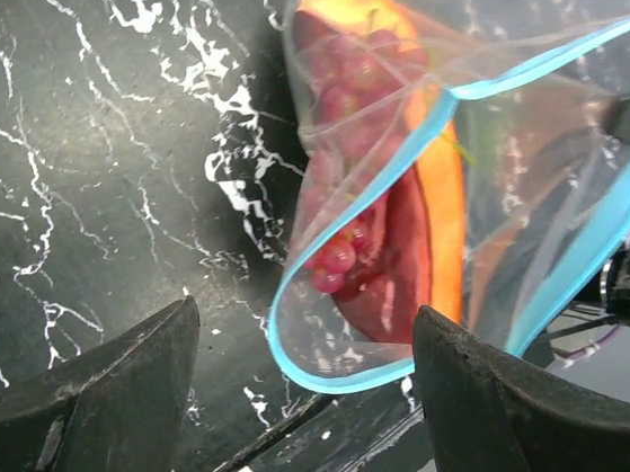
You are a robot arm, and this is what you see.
Query: is the camera less than 30 cm away from point (302, 393)
Result: no
Query: What is the depth value of point (148, 344)? (Unit: centimeters)
Result: 10.4 cm
Query: Give me the depth of point (549, 217). (Unit: centimeters)
Result: 19.6 cm
Query: Point (277, 91) nearer to the lens than point (458, 240)?
Result: no
Query: Of point (339, 288) and point (130, 451), which sits deeper in the scene?
Result: point (339, 288)
Query: Can you estimate how far point (458, 240) is from point (130, 451)? (Unit: centimeters)
Result: 20.5 cm
Query: Please determine how far apart point (339, 288) and point (302, 393) are. (Unit: centimeters)
Result: 17.2 cm
